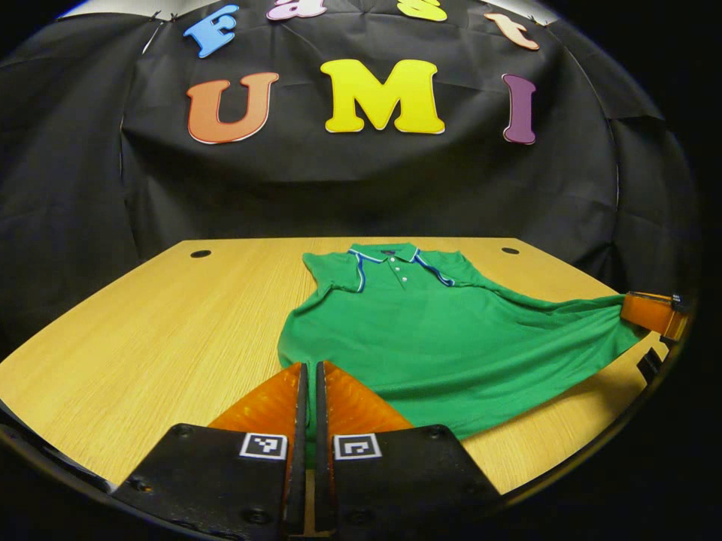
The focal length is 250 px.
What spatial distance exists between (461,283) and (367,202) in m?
0.416

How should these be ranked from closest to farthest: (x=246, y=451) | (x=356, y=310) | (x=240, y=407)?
(x=246, y=451) → (x=240, y=407) → (x=356, y=310)

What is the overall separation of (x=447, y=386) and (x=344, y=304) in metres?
0.164

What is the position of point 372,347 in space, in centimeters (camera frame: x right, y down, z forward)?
(1.3, 8.1, 21.4)

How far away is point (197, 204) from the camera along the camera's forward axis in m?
0.582

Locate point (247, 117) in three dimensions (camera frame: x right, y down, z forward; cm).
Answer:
(-30.0, -51.2, 50.6)

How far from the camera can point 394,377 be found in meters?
0.174

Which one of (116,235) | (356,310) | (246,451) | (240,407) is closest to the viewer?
(246,451)

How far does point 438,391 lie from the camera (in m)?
0.158

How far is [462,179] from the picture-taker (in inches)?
25.14

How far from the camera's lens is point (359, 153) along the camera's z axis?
59.9cm

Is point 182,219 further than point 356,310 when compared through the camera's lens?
Yes

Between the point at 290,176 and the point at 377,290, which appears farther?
the point at 290,176

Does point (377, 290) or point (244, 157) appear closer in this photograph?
point (377, 290)

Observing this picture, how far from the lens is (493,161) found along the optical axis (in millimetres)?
611

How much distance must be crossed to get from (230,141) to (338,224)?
42.7 centimetres

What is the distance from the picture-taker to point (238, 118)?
500 millimetres

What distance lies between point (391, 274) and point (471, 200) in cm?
49.5

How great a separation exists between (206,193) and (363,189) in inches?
18.42

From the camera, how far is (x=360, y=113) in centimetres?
53.8

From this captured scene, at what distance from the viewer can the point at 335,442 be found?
0.196 ft

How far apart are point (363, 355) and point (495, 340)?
145 millimetres

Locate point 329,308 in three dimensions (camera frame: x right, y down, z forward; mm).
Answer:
(-36, 50, 275)
